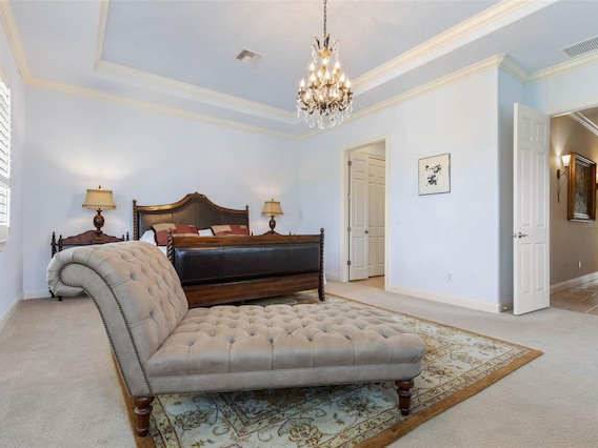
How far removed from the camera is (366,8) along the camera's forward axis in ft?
10.0

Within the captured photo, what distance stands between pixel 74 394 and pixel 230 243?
1.99m

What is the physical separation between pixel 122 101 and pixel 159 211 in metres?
1.79

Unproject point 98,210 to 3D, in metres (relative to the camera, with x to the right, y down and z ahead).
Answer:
(-2.86, -0.19, 4.27)

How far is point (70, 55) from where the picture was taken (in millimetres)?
3463

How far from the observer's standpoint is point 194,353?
1430 millimetres

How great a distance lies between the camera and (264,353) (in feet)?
4.93

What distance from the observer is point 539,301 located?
388 cm

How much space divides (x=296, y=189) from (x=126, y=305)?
555cm

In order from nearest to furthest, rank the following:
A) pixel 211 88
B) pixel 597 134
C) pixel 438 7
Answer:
pixel 438 7
pixel 211 88
pixel 597 134

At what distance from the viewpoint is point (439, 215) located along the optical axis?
14.1 ft

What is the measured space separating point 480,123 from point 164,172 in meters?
4.65

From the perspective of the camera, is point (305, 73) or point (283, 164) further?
point (283, 164)

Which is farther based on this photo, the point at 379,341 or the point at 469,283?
the point at 469,283

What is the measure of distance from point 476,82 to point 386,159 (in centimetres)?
148

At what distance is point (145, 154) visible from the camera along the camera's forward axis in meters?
4.91

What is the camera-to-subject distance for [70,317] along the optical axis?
10.6 feet

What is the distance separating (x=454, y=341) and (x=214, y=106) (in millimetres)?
4666

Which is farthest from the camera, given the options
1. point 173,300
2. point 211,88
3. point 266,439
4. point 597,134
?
point 597,134

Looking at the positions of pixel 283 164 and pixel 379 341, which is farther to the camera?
pixel 283 164

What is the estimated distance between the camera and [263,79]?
4.48 metres

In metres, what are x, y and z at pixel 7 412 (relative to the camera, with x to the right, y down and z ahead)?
(-1.54, 1.00, 1.56)

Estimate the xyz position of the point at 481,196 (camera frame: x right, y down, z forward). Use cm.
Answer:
(222, -34, 389)
